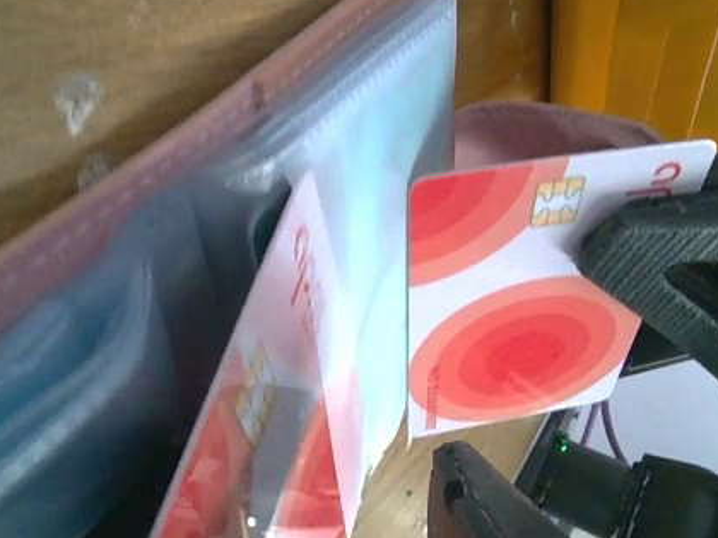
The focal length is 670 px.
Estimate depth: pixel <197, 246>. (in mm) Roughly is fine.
75
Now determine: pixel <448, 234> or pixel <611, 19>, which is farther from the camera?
pixel <611, 19>
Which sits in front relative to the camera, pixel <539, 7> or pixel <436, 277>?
pixel <436, 277>
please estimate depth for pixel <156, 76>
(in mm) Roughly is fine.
72
